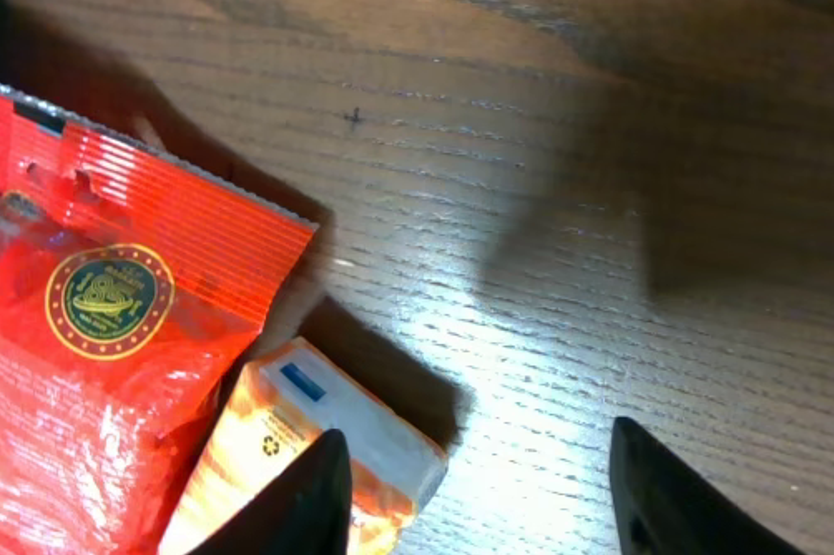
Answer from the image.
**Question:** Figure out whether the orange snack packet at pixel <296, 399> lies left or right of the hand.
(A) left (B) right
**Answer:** A

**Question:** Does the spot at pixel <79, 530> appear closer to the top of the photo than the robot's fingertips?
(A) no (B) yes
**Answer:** A

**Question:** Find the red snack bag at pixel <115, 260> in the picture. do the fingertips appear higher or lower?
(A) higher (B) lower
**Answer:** B

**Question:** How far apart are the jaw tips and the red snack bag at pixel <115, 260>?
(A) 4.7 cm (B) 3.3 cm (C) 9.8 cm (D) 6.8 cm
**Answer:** C

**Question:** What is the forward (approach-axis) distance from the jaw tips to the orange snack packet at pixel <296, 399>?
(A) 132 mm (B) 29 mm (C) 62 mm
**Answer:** B

